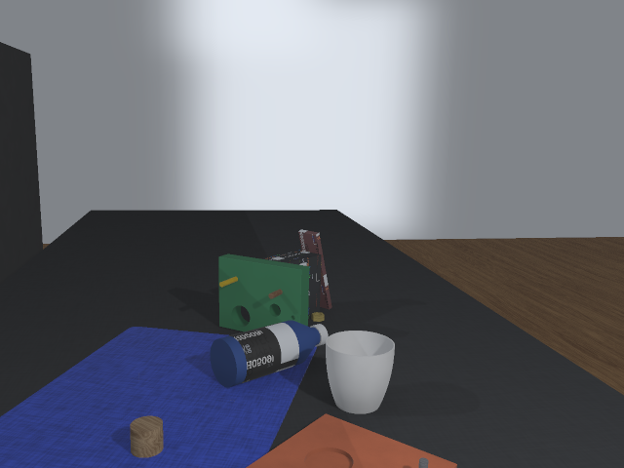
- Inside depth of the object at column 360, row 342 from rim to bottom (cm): 7.5 centimetres
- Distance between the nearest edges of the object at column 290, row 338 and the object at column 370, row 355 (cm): 6.5 centimetres
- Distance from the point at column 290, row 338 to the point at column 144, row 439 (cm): 24.3 centimetres
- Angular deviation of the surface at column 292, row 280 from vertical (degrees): 0 degrees
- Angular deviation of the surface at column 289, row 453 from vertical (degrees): 90 degrees
